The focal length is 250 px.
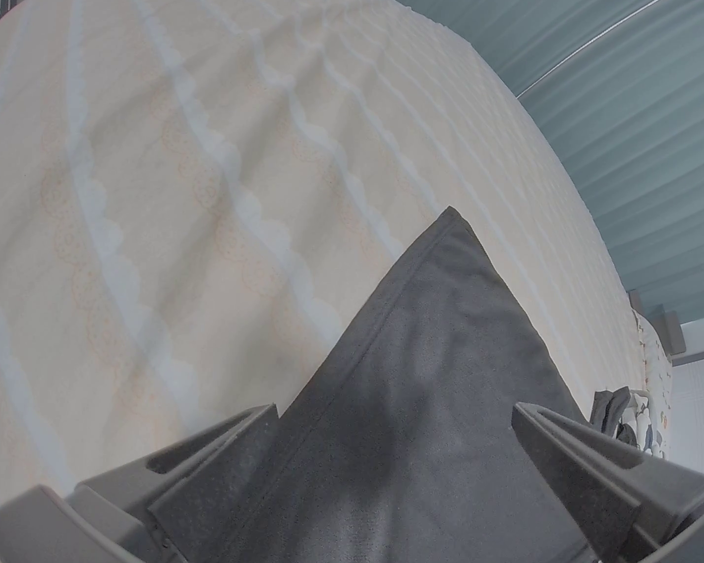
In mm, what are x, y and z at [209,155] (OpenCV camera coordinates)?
(-86, -74, 135)

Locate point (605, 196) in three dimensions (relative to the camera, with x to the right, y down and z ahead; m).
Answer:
(1.313, -0.468, 0.901)

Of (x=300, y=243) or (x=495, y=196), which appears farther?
(x=495, y=196)

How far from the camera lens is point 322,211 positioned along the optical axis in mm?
158

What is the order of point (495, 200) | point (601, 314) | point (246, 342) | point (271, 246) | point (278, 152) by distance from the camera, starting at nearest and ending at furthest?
point (246, 342)
point (271, 246)
point (278, 152)
point (495, 200)
point (601, 314)

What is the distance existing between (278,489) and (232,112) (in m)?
0.22

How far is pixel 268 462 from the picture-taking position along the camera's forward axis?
98mm

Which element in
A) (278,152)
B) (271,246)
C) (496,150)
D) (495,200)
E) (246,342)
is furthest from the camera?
(496,150)

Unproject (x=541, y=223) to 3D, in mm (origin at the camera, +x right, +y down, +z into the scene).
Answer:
(321, -103, 359)

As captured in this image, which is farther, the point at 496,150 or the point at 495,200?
the point at 496,150

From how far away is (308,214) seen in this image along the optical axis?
15.2cm

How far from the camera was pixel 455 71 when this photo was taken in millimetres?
439

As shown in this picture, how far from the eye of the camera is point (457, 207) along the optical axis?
237 mm

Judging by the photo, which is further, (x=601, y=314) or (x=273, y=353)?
(x=601, y=314)

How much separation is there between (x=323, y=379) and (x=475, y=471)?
0.13m

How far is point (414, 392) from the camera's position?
141 mm

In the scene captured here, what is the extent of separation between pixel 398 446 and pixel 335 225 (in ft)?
0.45

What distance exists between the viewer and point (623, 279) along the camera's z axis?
101.4 cm

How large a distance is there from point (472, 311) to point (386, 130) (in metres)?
0.19

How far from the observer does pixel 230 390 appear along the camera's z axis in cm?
10.6

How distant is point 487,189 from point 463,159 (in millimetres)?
50

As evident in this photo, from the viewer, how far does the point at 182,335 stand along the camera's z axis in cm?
10.5

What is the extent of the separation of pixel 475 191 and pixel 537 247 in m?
0.15
